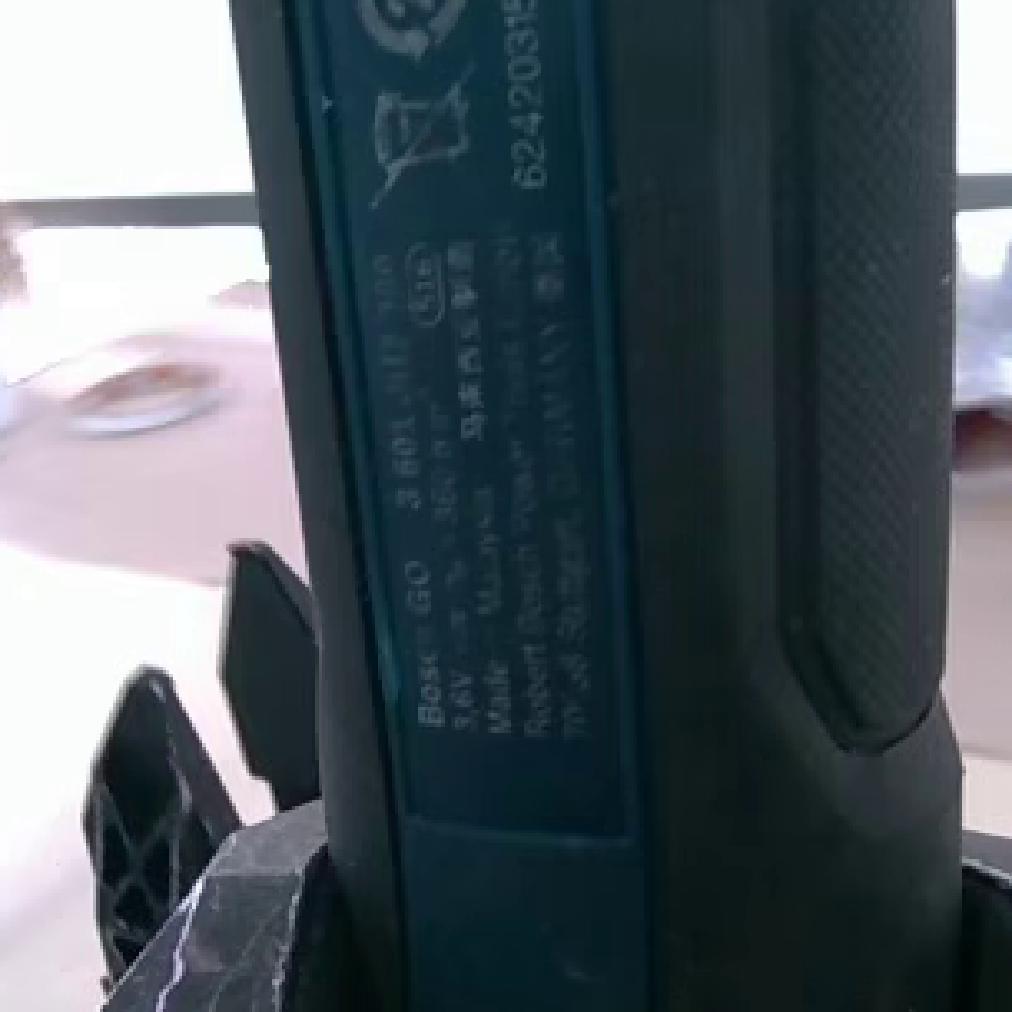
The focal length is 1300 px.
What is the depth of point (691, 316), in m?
0.06
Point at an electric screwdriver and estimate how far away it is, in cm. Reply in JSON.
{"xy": [608, 174], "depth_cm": 5.7}
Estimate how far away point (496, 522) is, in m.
0.06
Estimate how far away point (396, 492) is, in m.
0.06
